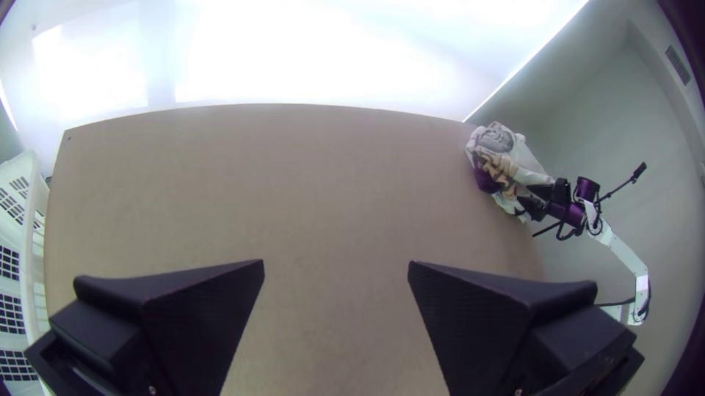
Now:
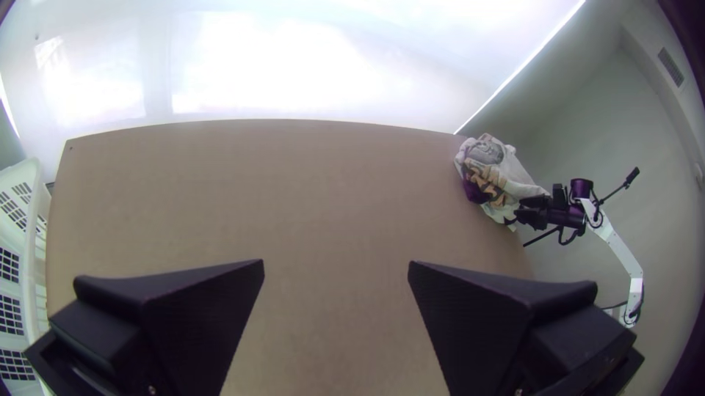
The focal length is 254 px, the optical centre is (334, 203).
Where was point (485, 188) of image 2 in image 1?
[497, 178]
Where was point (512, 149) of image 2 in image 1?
[522, 137]
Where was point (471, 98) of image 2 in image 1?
[480, 86]
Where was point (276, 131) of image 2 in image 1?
[283, 118]
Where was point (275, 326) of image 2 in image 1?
[285, 324]
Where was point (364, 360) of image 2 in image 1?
[377, 357]
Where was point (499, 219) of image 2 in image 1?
[510, 210]
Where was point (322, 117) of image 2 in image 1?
[329, 104]
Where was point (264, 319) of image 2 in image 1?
[274, 316]
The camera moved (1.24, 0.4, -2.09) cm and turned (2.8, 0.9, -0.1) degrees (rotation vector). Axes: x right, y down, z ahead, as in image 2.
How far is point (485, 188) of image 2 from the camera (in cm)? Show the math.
Same point in image 1: (497, 178)
Lens distortion: too large to triangulate
Depth by eye ~ 62.8 cm
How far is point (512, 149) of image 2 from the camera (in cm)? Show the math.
Same point in image 1: (522, 137)
Lens distortion: too large to triangulate
Depth by eye ~ 65.0 cm
